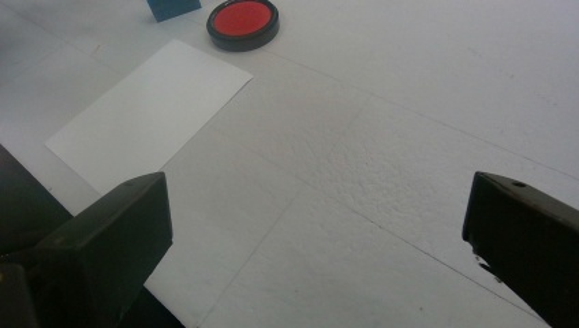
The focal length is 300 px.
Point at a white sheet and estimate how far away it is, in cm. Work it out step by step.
Pixel: (126, 135)
Opposite edges: (79, 174), (218, 58)
Span in pixels = sqrt((218 - 79)^2 + (174 - 58)^2) = 181 px
Actual span ≈ 14.6 cm
Distance = focal length * actual span / span in pixels = 300 * 14.6 / 181 = 24.2 cm
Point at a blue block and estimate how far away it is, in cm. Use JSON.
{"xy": [161, 14], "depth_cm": 30.5}
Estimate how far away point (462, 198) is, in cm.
18.1
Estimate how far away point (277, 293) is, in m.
0.16
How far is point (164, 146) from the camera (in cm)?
22.4
